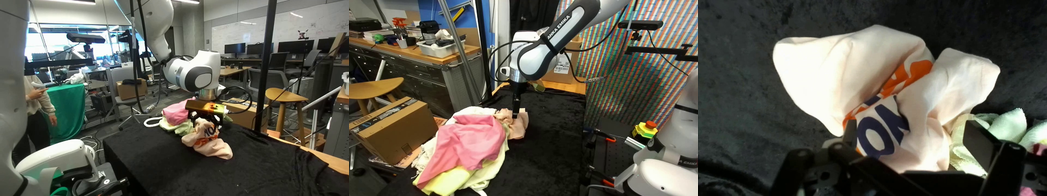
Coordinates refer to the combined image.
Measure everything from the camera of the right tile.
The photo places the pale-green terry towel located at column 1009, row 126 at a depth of 24.1 cm.
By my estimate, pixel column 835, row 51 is 17.6 cm from the camera.
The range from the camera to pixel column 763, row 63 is 21.1 cm.
